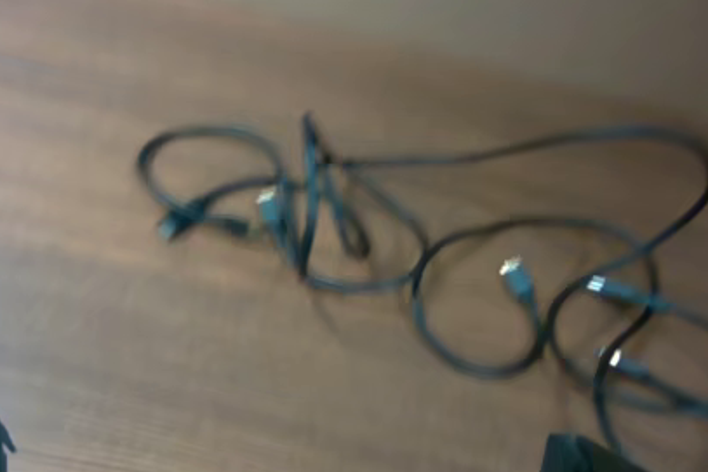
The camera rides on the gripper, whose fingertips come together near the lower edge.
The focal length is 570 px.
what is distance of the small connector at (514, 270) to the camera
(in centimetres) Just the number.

41.9

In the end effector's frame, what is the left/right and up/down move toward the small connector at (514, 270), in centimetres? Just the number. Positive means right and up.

(+17.1, -11.5)

